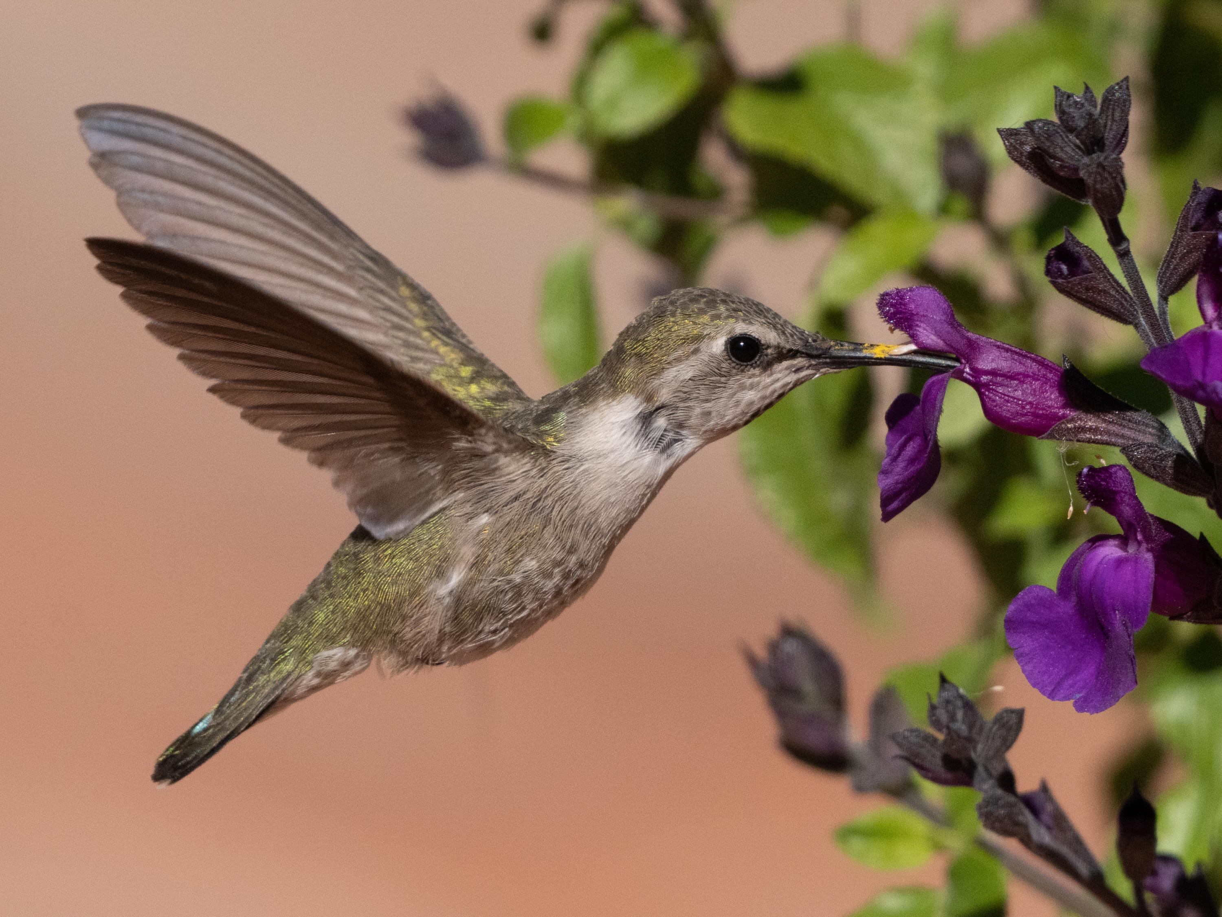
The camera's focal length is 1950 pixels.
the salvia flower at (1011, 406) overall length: 2.6 cm.
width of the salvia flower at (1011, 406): 1.7 cm.
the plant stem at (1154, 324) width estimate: 0.2 cm.
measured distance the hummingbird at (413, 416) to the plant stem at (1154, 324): 6.8 cm.
